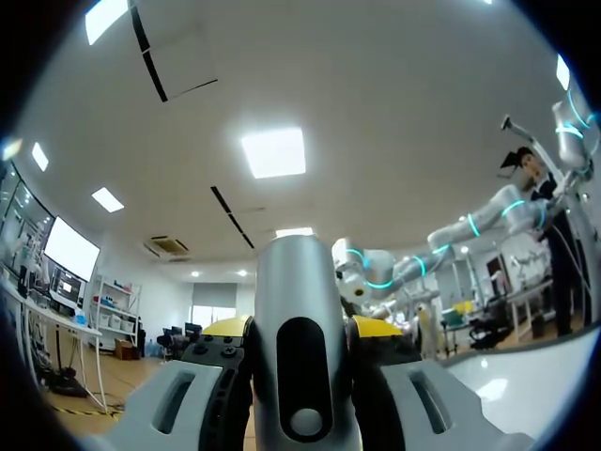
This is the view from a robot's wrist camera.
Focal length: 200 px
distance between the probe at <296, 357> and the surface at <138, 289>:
5.18 m
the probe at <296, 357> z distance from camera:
0.07 m
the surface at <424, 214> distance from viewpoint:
3.10 m
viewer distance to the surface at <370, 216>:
3.10 m
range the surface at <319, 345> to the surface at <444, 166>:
2.94 m
